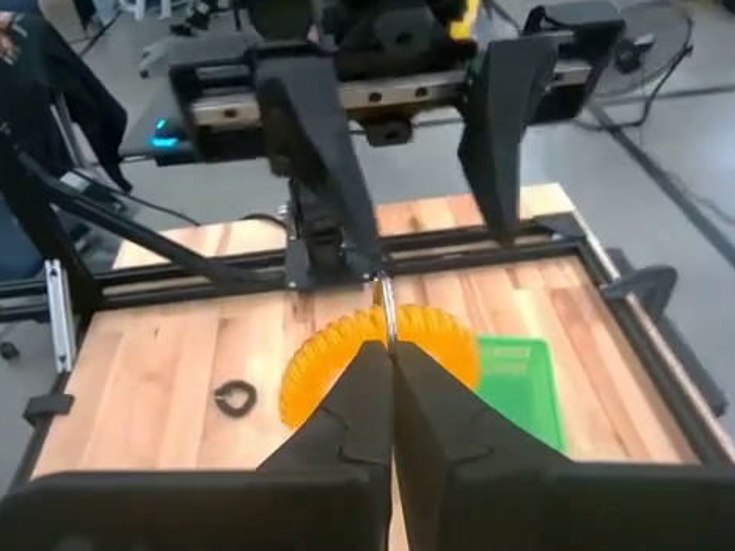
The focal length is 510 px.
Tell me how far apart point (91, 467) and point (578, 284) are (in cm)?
66.3

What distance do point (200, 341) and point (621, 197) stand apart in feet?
6.943

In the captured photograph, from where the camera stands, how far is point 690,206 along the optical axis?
7.189 ft

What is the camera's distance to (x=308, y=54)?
19.1 centimetres

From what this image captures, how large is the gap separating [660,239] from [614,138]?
811 millimetres

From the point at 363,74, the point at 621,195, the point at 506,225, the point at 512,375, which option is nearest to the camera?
the point at 506,225

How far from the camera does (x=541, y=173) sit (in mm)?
2456

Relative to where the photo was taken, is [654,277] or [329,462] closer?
[329,462]

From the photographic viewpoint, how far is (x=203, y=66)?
0.188m

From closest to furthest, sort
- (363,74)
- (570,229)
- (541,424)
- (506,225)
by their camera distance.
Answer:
(506,225)
(363,74)
(541,424)
(570,229)

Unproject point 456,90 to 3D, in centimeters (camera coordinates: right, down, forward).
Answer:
(3.8, -8.1, 22.3)

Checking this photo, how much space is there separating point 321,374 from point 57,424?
0.638 meters

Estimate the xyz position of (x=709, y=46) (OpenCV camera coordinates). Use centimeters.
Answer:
(218.1, -146.7, 335.4)

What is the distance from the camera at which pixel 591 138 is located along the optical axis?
2.659 m

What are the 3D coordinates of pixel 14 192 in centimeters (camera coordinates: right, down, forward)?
(-43.1, -10.2, 59.4)

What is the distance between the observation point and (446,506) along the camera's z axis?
65 millimetres

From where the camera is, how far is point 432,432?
70mm

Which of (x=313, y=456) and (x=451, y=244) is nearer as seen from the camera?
(x=313, y=456)

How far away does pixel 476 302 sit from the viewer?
2.336ft

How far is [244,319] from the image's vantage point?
28.23 inches

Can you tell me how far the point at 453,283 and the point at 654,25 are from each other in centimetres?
253.3

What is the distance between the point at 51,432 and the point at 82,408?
43 mm
